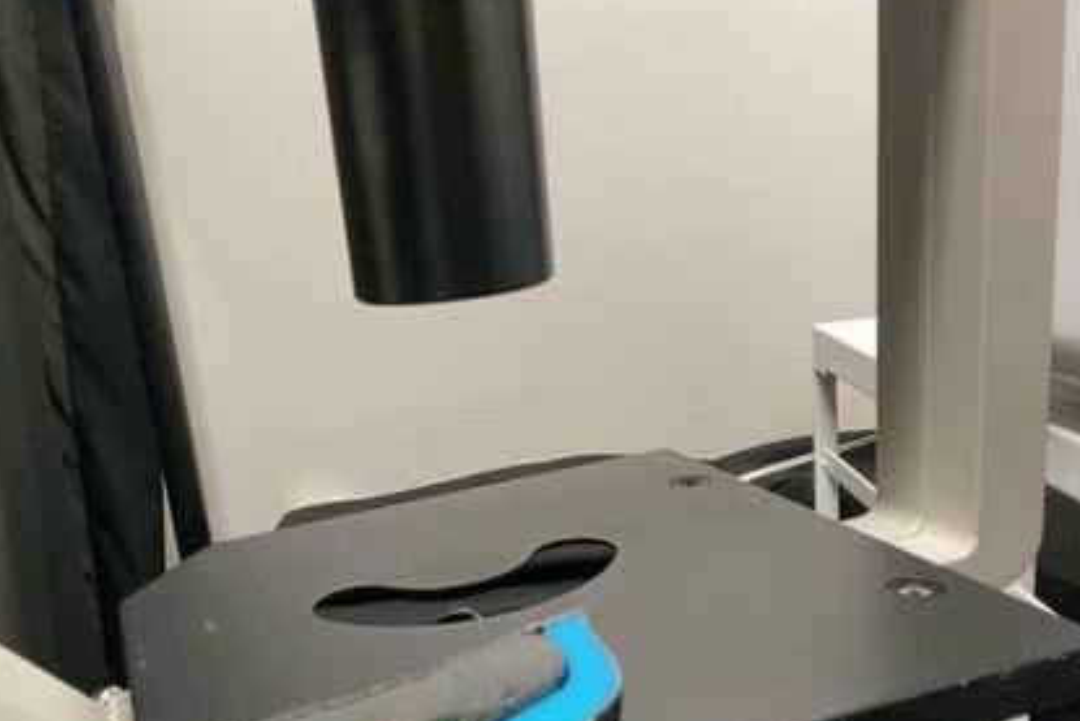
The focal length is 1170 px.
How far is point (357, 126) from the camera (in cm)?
22.7
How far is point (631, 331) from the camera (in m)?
0.809
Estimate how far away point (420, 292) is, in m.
0.232
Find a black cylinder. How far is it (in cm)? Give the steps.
Location: (422, 3)
Endpoints: (332, 123), (536, 95)
Size in pixels = √((536 − 332)² + (123 − 95)²) = 206 px
Actual size ≈ 4.0 cm
Distance from the camera = focal length × actual size ÷ size in pixels = 1170 × 4.0 ÷ 206 = 22.7 cm
